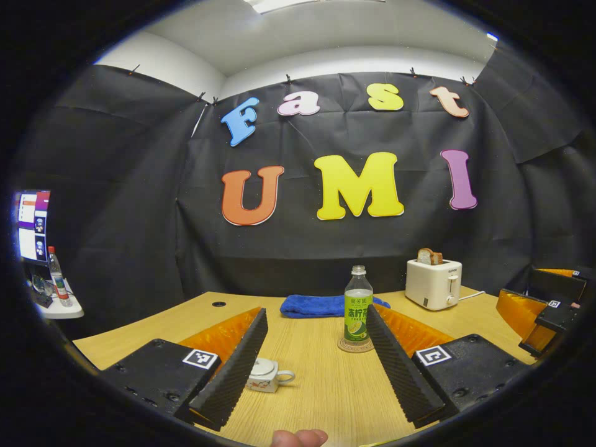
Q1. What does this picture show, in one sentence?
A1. A fisheye view past two black and orange gripper jaws shows a wooden table with several household items on it, in front of a black backdrop decorated with colourful letters.

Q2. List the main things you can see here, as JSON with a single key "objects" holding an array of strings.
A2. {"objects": ["bottle with a green label", "round coaster", "white toaster", "bread", "blue towel", "small white teapot", "wooden table", "black and orange gripper jaws", "colourful wall letters", "black backdrop", "screen"]}

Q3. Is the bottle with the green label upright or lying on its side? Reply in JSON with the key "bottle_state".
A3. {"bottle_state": "upright"}

Q4. The round coaster near (355, 346) closer than 62 cm to the lens?
A4. yes

